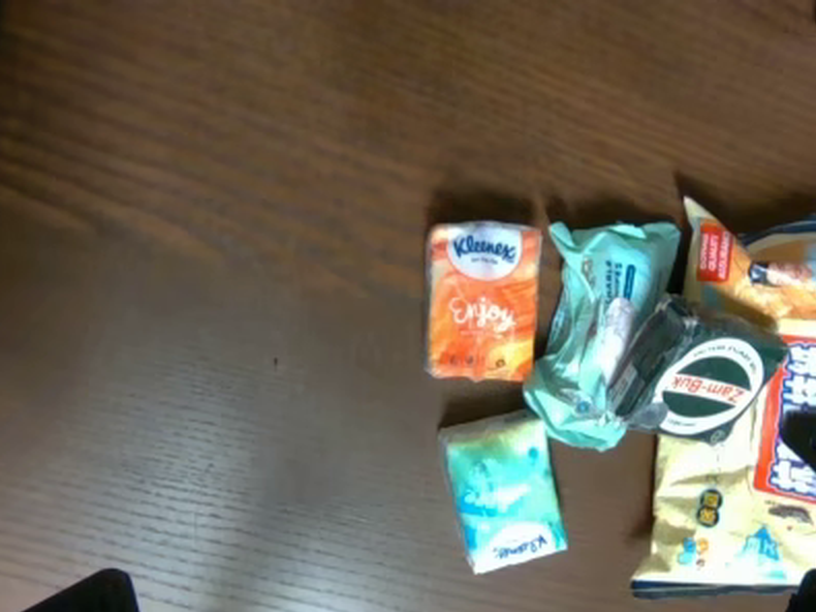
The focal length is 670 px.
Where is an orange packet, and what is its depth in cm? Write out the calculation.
Pixel: (482, 251)
Opposite edges: (478, 379), (485, 222)
Apparent size = sqrt((485 - 478)**2 + (379 - 222)**2) = 157 px
Physical size ~ 7.5 cm
Distance from the camera = focal length * physical size / apparent size = 670 * 7.5 / 157 = 32.0 cm
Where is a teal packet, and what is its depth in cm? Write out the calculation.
Pixel: (620, 257)
Opposite edges: (581, 444), (616, 226)
Apparent size = sqrt((616 - 581)**2 + (444 - 226)**2) = 221 px
Physical size ~ 11.1 cm
Distance from the camera = focal length * physical size / apparent size = 670 * 11.1 / 221 = 33.7 cm
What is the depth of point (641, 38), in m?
0.34
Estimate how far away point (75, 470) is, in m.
0.33
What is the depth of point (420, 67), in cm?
32.2
